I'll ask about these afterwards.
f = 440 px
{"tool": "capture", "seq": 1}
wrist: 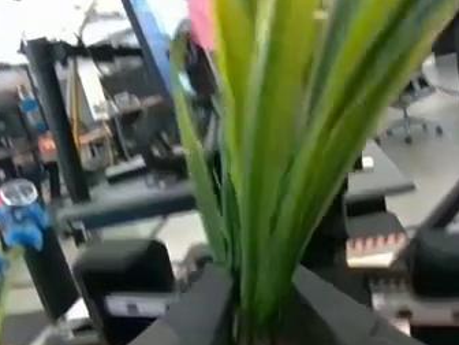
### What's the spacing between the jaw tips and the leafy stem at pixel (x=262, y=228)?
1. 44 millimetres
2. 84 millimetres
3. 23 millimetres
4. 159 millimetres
3.

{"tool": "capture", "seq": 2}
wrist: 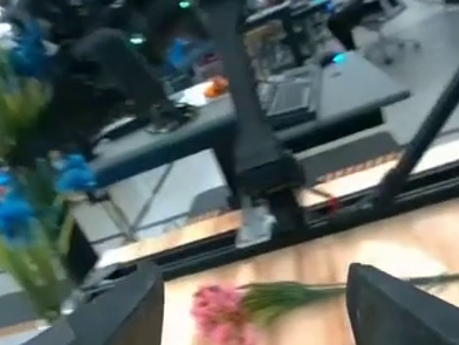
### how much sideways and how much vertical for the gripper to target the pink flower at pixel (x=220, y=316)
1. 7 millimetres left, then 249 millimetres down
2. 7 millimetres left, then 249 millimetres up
1.

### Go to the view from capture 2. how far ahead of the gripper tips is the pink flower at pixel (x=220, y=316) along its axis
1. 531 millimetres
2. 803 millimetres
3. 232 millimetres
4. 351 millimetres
4.

